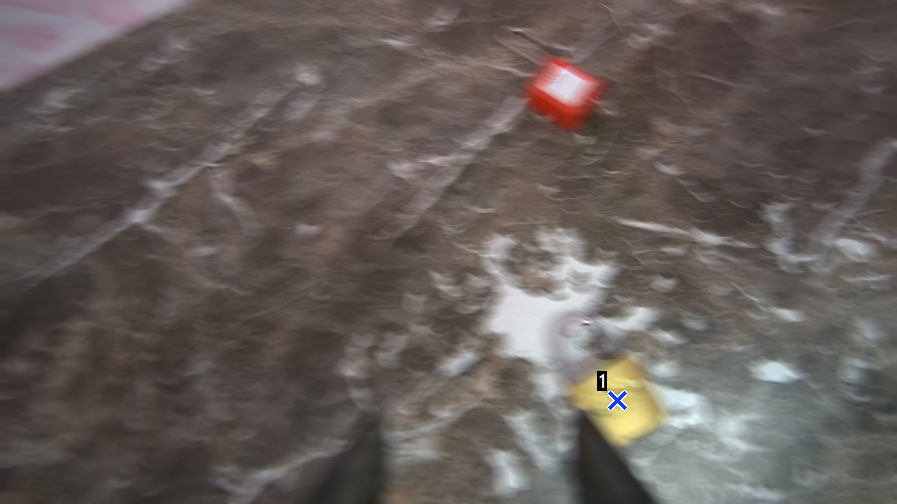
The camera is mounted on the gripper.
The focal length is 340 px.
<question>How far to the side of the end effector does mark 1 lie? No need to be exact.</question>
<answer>right: 87 mm</answer>
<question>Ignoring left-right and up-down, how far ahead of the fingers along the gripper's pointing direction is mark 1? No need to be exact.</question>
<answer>roughly 80 mm</answer>
